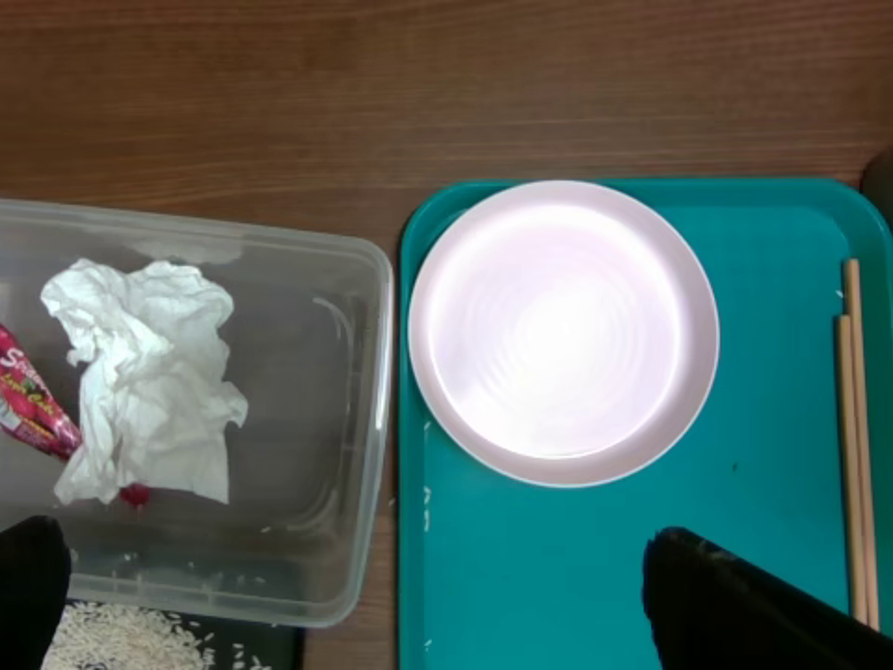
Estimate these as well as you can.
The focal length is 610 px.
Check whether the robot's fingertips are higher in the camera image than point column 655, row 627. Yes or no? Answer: Yes.
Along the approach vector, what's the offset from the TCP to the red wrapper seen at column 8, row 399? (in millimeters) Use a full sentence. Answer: To be level with the red wrapper seen at column 8, row 399, the gripper must still advance 229 mm.
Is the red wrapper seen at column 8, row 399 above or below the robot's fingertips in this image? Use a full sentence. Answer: In the image, the red wrapper seen at column 8, row 399 is above the robot's fingertips.
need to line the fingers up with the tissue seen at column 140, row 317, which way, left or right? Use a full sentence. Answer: With the gripper as reference, the tissue seen at column 140, row 317 sits to the left.
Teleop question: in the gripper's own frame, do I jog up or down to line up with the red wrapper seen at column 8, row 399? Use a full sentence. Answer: In the tool frame, the vertical direction toward the red wrapper seen at column 8, row 399 is down.
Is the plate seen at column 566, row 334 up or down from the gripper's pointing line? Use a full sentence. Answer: In the gripper's own frame, the vertical direction toward the plate seen at column 566, row 334 is down.
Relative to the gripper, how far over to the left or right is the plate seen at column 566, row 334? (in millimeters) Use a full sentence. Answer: The side-to-side move that centers the gripper on the plate seen at column 566, row 334 is 132 mm right.
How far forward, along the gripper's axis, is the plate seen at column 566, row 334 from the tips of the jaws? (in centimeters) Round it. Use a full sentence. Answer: The gripper's remaining advance to be level with the plate seen at column 566, row 334 is 28 cm.
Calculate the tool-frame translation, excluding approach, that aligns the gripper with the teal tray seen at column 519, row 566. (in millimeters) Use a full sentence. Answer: The alignment correction needed for the teal tray seen at column 519, row 566 in the tool frame is 100 mm right and 219 mm down.
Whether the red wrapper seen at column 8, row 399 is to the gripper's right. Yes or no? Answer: No.
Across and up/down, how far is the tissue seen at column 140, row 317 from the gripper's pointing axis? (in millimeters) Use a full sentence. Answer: To line the gripper up with the tissue seen at column 140, row 317 in its own frame, it should move 126 mm left and 71 mm down.
